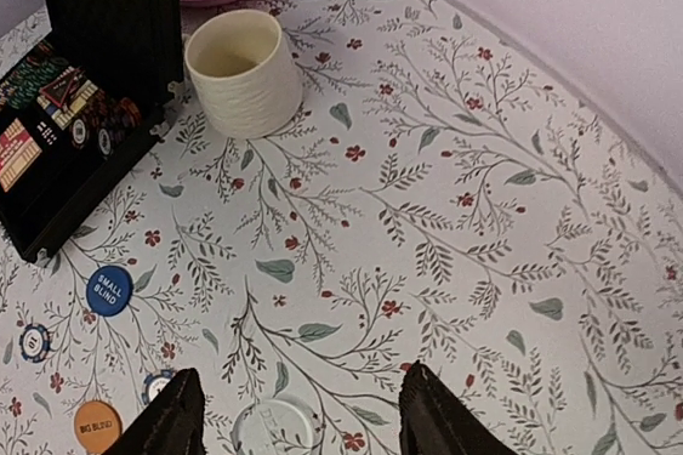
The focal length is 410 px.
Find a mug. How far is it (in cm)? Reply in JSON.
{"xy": [244, 75], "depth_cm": 32.5}
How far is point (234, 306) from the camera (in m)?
0.320
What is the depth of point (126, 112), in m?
0.389
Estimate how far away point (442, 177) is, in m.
0.347
